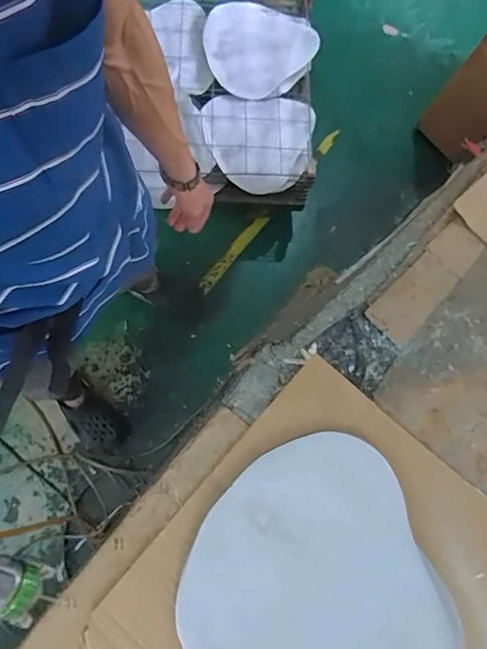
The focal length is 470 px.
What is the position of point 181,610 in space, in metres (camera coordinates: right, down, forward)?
(-0.078, 0.358, 0.579)

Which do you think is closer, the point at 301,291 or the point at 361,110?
the point at 301,291

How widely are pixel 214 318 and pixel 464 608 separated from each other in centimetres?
102.1

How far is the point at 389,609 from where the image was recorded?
1.874 feet

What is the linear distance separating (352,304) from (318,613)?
44.9cm

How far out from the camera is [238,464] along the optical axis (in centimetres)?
66.7

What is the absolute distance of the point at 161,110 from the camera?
54.0 cm

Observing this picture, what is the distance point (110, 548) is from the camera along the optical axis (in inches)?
25.20

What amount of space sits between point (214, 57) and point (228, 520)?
1362 millimetres

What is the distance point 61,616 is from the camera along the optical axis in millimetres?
612

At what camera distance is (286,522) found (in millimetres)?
613

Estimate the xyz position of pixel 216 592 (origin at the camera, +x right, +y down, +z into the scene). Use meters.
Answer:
(-0.034, 0.335, 0.580)

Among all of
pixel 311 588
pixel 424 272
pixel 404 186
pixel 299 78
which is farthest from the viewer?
pixel 404 186

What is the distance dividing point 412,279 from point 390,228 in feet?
3.01

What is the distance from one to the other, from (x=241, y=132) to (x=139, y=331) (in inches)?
26.72

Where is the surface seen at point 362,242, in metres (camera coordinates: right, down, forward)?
(0.406, -0.280, 1.603)

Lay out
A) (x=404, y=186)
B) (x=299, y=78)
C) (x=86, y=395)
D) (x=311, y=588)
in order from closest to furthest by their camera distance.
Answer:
(x=311, y=588) → (x=86, y=395) → (x=299, y=78) → (x=404, y=186)

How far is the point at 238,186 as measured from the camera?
4.544 feet

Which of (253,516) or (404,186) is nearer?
(253,516)

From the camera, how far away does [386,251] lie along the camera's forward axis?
82.6cm

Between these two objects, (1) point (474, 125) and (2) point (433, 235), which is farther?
(1) point (474, 125)

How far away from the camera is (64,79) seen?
27.7 centimetres

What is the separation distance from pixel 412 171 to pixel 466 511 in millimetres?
1342
